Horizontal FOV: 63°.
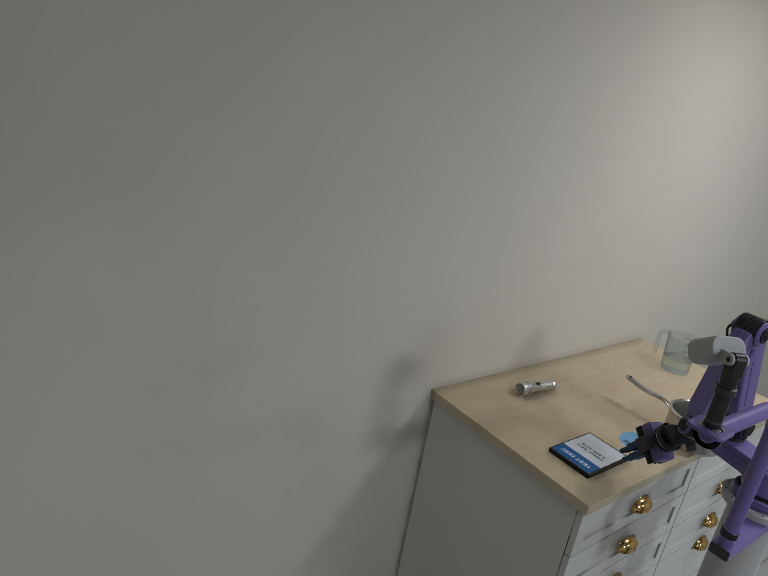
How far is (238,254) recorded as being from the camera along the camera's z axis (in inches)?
55.67

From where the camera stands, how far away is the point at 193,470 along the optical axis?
5.124 ft

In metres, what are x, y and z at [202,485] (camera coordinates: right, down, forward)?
(-0.460, 0.500, 1.596)

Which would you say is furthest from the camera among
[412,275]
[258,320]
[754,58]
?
[754,58]

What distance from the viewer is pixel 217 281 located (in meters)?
1.408

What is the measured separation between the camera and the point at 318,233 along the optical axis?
1523 mm

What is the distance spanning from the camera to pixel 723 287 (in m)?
3.068

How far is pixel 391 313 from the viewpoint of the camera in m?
1.772

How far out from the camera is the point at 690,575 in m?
2.394

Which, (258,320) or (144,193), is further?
(258,320)

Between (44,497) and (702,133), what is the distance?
2.455 m

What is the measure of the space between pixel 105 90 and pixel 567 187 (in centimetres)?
142.3

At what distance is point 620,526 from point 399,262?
96.6 centimetres

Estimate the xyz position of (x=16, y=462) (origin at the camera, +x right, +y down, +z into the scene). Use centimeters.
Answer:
(-75.0, 35.6, 128.6)

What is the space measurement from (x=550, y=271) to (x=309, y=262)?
3.191 ft

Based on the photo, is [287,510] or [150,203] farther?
[287,510]

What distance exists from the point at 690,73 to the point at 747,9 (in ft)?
1.167

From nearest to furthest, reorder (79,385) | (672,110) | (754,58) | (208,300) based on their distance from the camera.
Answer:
(79,385), (208,300), (672,110), (754,58)

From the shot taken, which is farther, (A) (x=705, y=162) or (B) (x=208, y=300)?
(A) (x=705, y=162)

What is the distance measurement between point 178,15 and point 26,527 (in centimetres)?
110.4

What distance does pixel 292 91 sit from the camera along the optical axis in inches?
53.02

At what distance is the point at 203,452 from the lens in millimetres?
1560

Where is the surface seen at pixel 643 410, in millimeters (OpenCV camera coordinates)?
(863, 408, 2096)
